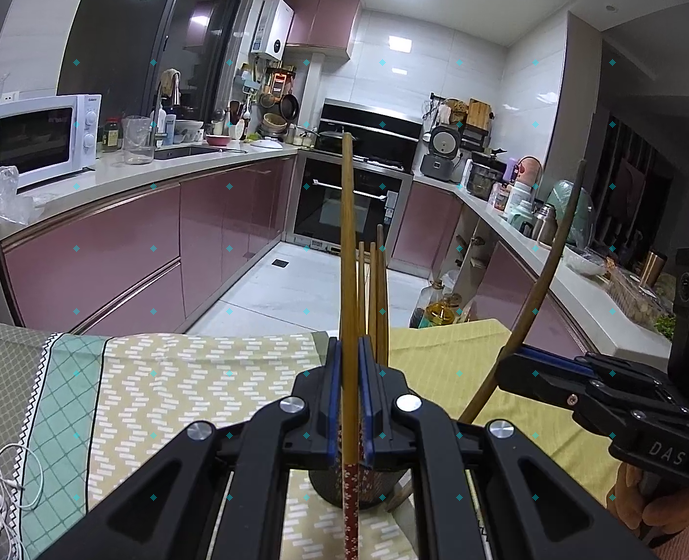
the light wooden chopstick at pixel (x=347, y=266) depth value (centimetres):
12.4
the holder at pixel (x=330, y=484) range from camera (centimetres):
21.5
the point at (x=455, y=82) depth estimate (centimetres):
218.7
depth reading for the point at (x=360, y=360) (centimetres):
10.8
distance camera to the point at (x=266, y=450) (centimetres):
6.4
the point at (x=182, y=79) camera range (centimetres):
144.2
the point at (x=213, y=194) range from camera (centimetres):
121.4
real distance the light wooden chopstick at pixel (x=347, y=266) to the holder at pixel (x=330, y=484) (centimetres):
20.3
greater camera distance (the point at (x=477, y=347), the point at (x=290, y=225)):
point at (x=290, y=225)
